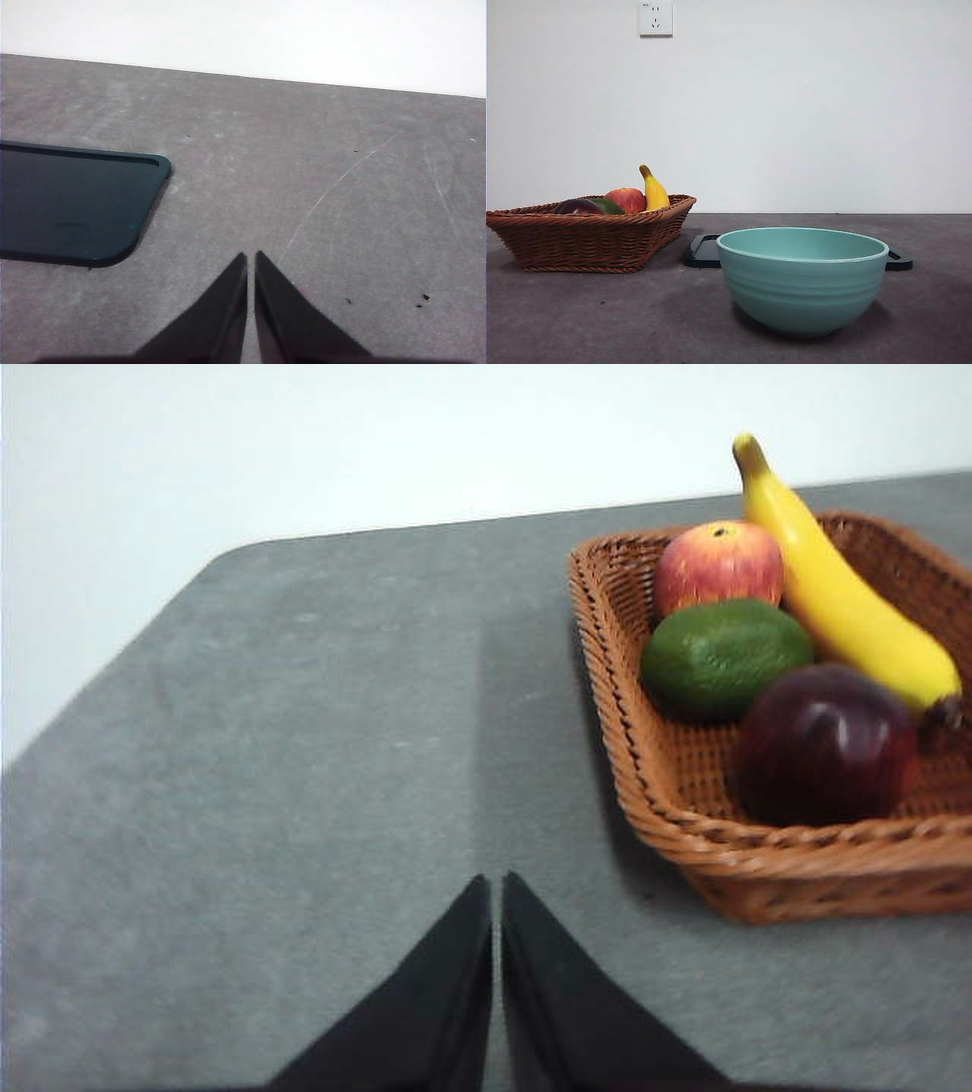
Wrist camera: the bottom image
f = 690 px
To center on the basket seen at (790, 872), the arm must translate right.
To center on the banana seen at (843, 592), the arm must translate right.
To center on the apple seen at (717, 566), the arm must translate right.
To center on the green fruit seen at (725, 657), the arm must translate right.
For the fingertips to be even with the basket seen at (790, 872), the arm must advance 2.6 in.
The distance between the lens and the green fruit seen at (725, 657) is 12.4 in.
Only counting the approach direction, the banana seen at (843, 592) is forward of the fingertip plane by 10.0 in.
